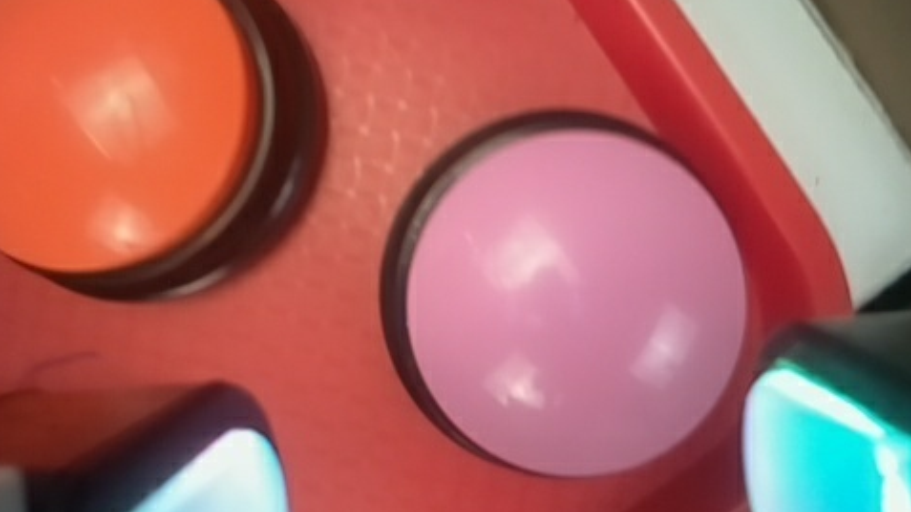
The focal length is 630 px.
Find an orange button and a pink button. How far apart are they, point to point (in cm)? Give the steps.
Orange button: pixel (96, 102), depth ≈ 12.2 cm
Pink button: pixel (573, 291), depth ≈ 12.6 cm
Difference across the image ≈ 10.3 cm
Depth difference = 12.6 − 12.2 = 0.4 cm
Total distance = √(difference across the image² + depth difference²) = √(10.3² + 0.4²) = 10.3 cm
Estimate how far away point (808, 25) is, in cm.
17.7
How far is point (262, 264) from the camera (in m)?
0.158
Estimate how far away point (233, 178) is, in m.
0.129
